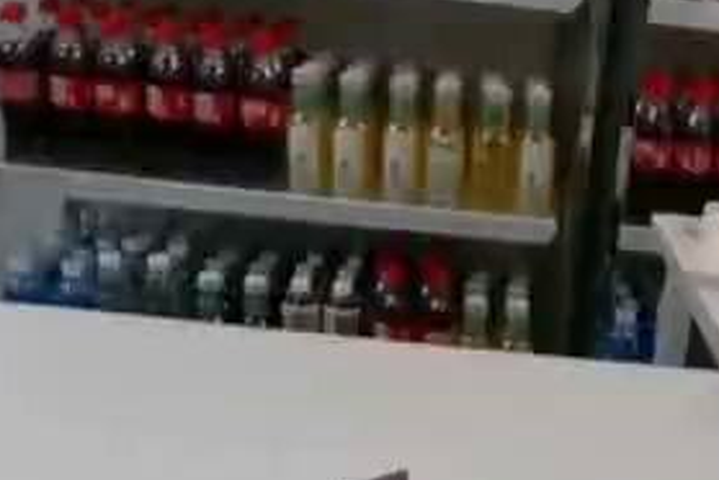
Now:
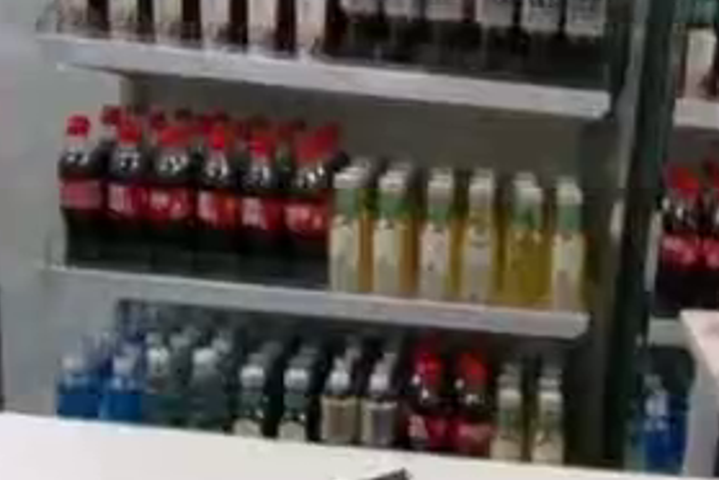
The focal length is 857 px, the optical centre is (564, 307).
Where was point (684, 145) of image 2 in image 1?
[657, 46]
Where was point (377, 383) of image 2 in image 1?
[340, 289]
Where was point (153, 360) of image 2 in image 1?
[104, 264]
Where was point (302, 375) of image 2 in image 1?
[262, 281]
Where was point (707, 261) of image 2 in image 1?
[680, 166]
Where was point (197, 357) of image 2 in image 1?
[151, 261]
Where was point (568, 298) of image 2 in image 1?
[537, 202]
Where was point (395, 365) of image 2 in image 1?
[358, 270]
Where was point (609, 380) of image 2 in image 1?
[578, 285]
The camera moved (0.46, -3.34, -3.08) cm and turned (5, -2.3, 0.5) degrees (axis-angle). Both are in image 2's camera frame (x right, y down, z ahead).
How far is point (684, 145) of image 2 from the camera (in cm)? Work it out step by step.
In image 1: (657, 46)
Lens distortion: small
Without the rotation = (657, 46) rotated by (-5, 2.3, -0.5) degrees = (688, 124)
Disparity in y = 124 - 145 = -21 px
Pixels from centre = 124 - 307 = -183 px
Depth = (focal length × move down - pixels from centre × move ahead) / disparity = (857 × (-3.34) - (-183) × (-3.08)) / (-21) = (-2862.38 - 563.64) / (-21) = -3426.02 / (-21) = 163.1 cm
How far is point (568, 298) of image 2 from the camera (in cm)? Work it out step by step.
In image 1: (537, 202)
Lens distortion: small
Without the rotation = (537, 202) rotated by (-5, 2.3, -0.5) degrees = (571, 277)
Disparity in y = 277 - 298 = -21 px
Pixels from centre = 277 - 307 = -30 px
Depth = (focal length × move down - pixels from centre × move ahead) / disparity = (857 × (-3.34) - (-30) × (-3.08)) / (-21) = (-2862.38 - 92.4) / (-21) = -2954.78 / (-21) = 140.7 cm
